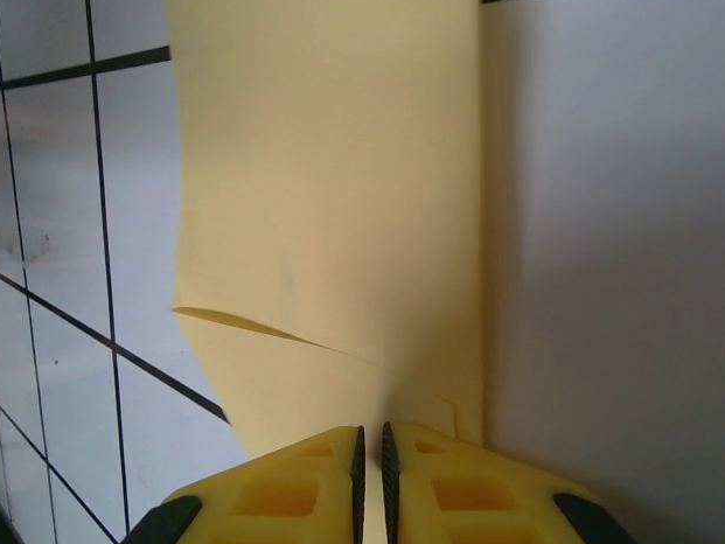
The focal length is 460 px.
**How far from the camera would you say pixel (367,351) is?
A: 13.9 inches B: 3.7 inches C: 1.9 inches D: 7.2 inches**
B

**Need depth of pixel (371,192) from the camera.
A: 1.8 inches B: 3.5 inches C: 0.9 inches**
B

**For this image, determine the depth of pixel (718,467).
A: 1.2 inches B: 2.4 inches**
B

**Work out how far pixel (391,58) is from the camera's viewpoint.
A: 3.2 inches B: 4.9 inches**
A

